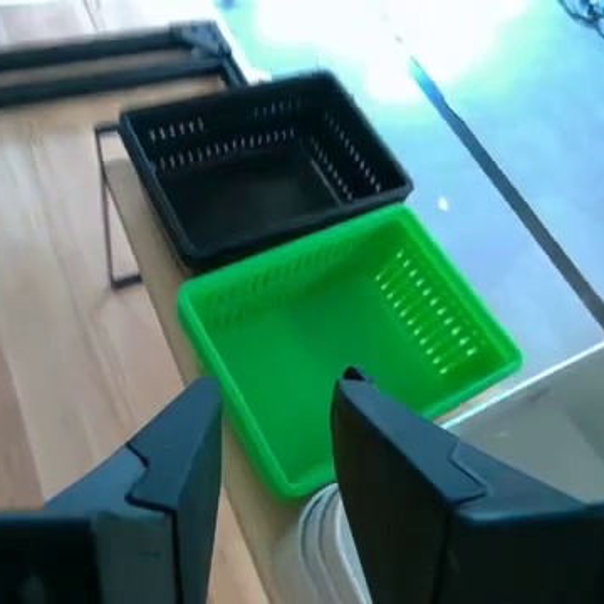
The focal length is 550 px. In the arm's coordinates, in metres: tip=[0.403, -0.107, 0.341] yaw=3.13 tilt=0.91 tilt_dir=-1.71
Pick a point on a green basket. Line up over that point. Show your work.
Green basket: at (343, 343)
Going straight down, the gripper lands at: (167, 564)
Gap right in the picture ≈ 0.095 m
Gap up in the picture ≈ 0.115 m
Picture right, in the arm's axes = (cos(yaw), sin(yaw)) = (cos(3.13), sin(3.13)) = (-1.000, 0.012)
Picture up, in the arm's axes = (-sin(yaw), cos(yaw)) = (-0.012, -1.000)
Move = gap right × picture right + gap up × picture up = 0.095 × (-1.000, 0.012) + 0.115 × (-0.012, -1.000) = (-0.096, -0.114) m
New position = tip + move = (0.403, -0.107) + (-0.096, -0.114) = (0.307, -0.221) m
Length of the move = √((-0.096)² + (-0.114)²) = 0.149 m
Already lined up (within 0.02 m)? 0.149 ≥ 0.02, so no
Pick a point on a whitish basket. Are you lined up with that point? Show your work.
Whitish basket: at (588, 438)
Going straight down, the gripper lands at: (167, 564)
Gap right in the picture ≈ 0.207 m
Gap up in the picture ≈ 0.045 m
Picture right, in the arm's axes = (cos(yaw), sin(yaw)) = (cos(3.13), sin(3.13)) = (-1.000, 0.012)
Picture up, in the arm's axes = (-sin(yaw), cos(yaw)) = (-0.012, -1.000)
Move = gap right × picture right + gap up × picture up = 0.207 × (-1.000, 0.012) + 0.045 × (-0.012, -1.000) = (-0.208, -0.043) m
New position = tip + move = (0.403, -0.107) + (-0.208, -0.043) = (0.195, -0.150) m
Length of the move = √((-0.208)² + (-0.043)²) = 0.212 m
Lined up (within 0.02 m)? 0.212 ≥ 0.02, so no
